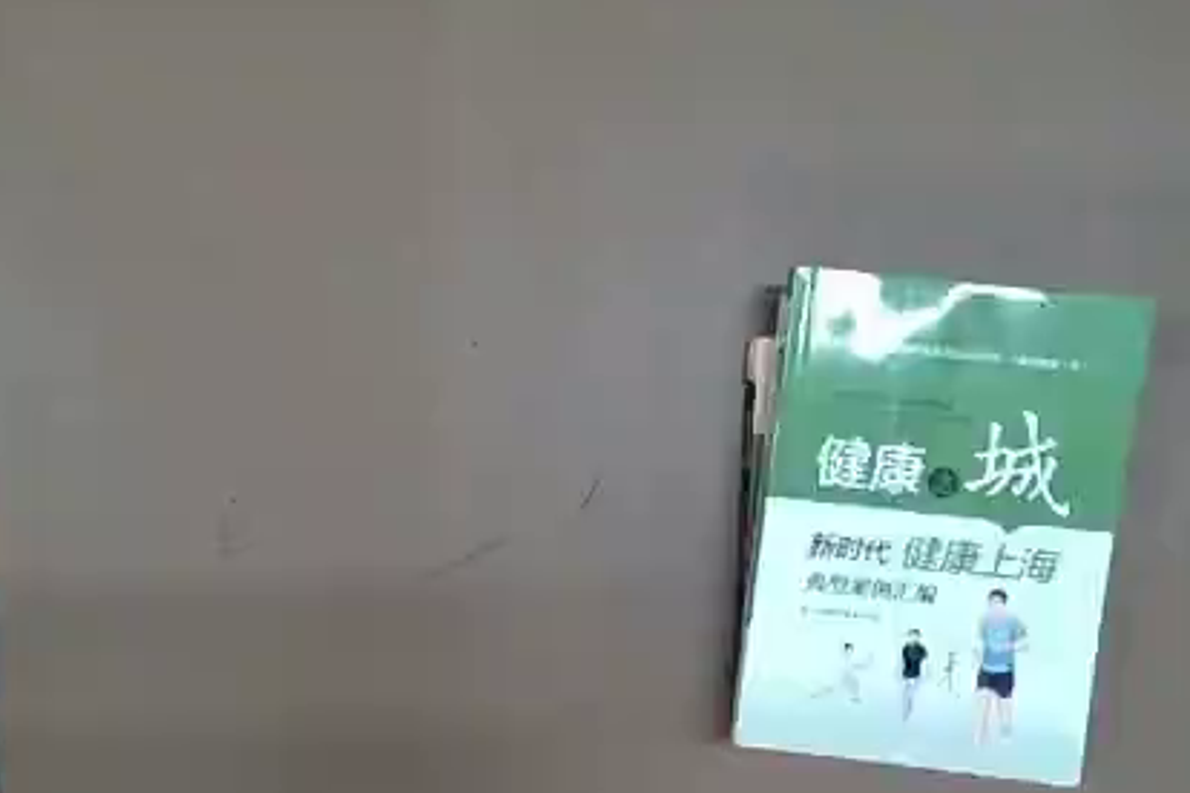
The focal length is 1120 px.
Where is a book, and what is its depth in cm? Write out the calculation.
Pixel: (935, 481)
Endpoints: (899, 762), (959, 283)
Size in the image = sqrt((959 - 899)**2 + (762 - 283)**2) = 483 px
True size ~ 23.8 cm
Distance from the camera = focal length * true size / size in the image = 1120 * 23.8 / 483 = 55.2 cm
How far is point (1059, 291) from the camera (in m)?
0.529
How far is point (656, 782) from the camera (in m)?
0.607
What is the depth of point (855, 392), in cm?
54.2
